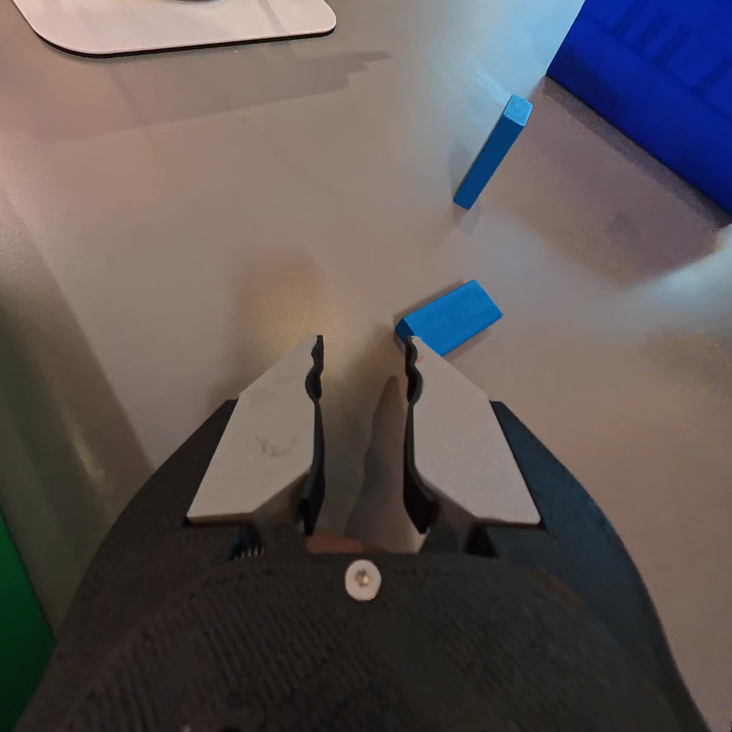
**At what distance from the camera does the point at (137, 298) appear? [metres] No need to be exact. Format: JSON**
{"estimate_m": 0.15}

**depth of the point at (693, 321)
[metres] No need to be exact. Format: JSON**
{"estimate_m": 0.25}

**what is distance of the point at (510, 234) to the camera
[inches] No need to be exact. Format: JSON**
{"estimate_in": 9}

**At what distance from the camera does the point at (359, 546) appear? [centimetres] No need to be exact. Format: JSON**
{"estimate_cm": 14}

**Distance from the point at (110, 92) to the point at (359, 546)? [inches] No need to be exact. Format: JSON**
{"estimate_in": 12}

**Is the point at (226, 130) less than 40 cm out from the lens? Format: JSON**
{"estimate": true}

